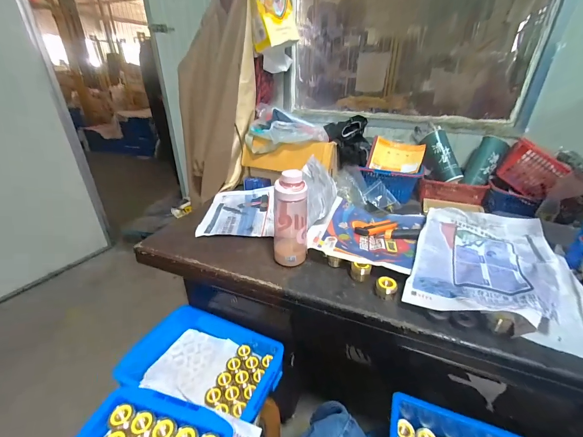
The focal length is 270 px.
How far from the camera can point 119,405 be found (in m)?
0.48

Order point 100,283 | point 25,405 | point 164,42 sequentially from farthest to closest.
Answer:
point 100,283 > point 25,405 > point 164,42

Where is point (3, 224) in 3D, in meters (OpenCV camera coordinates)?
(-1.619, 0.033, 1.539)

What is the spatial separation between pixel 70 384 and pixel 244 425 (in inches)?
62.70

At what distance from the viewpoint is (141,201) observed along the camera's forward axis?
226.4 cm

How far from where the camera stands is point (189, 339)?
0.80 m

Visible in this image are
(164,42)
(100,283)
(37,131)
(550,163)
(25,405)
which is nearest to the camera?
(550,163)

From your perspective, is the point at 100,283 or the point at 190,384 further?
the point at 100,283

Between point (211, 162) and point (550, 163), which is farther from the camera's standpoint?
point (211, 162)

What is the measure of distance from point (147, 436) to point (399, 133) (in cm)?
105.6

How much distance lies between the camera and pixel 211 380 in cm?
68.7

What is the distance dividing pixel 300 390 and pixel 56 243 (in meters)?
1.76

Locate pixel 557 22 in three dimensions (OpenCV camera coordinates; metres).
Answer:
(0.693, -0.510, 0.714)

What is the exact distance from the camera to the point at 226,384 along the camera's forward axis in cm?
65.8

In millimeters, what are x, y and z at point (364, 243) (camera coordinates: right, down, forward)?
(179, 61, 671)

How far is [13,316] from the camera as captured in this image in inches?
56.59

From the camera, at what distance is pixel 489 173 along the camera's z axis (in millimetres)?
837

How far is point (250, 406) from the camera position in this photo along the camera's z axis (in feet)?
1.87

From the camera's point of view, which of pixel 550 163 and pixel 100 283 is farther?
pixel 100 283

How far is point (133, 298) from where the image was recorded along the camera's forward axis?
2.04 m

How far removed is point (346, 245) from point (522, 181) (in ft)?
1.89

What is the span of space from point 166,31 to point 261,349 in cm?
128.7

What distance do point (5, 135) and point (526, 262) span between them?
2348 mm
